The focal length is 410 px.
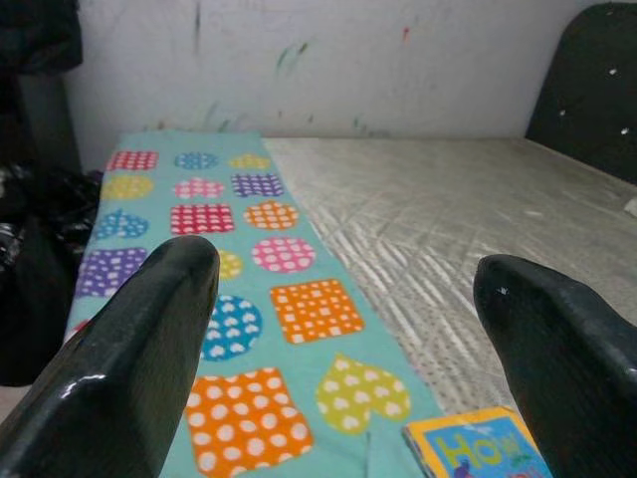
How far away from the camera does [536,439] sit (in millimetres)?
78

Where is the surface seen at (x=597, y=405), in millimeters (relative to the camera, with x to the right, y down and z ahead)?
(42, 26, 62)

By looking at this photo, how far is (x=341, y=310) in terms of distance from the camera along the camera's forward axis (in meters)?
0.645

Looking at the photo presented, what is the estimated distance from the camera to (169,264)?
0.081 metres

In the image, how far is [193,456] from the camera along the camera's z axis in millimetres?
419

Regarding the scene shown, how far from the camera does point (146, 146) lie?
112.0 cm

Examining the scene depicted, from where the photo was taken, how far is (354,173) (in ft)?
3.827

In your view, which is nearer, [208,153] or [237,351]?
[237,351]

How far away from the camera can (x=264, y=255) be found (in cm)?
74.9

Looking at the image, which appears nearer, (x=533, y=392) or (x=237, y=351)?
(x=533, y=392)

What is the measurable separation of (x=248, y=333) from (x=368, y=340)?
0.573 feet

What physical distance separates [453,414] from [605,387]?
50.2cm

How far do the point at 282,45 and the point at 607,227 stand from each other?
1065 mm

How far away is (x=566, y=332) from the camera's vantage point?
0.224 ft

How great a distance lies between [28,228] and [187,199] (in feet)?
1.023

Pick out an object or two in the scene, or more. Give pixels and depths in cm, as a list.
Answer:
- book [477, 449]: 45.8 cm

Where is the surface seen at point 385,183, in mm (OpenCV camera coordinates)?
(174, -150, 1128)
